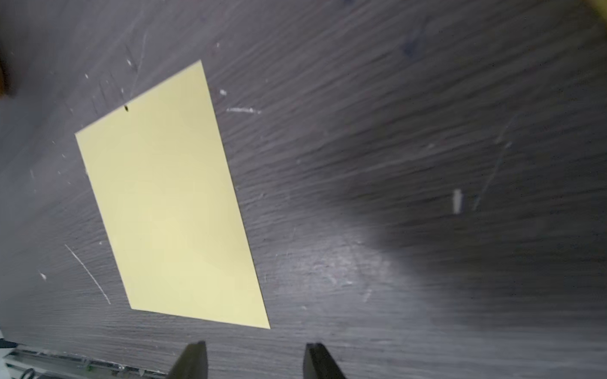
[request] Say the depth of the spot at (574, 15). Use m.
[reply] Approximately 0.090 metres.
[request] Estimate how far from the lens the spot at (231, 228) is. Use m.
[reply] Its depth is about 0.161 metres.
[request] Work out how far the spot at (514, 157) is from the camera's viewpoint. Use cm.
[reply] 10.3 centimetres, roughly.
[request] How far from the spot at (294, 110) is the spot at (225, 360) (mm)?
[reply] Around 164 millimetres.
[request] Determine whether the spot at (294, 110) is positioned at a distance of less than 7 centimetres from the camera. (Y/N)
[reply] N
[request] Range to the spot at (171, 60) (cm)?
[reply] Approximately 15.0 centimetres.
